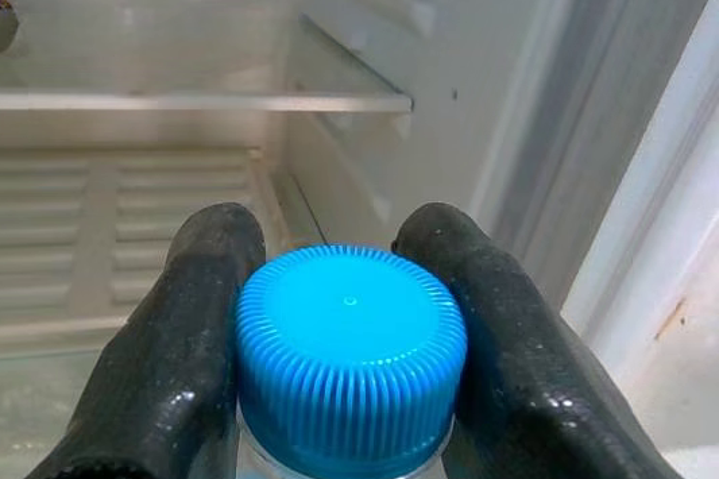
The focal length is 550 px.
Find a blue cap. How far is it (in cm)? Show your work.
Pixel: (351, 339)
Edge pixels: (239, 364), (462, 364)
Size in the image = 462 - 239 = 223 px
True size ≈ 2.7 cm
Distance from the camera = focal length × true size / size in the image = 550 × 2.7 / 223 = 6.7 cm
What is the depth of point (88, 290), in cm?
38.2
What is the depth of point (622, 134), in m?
0.196
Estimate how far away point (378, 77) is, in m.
0.368
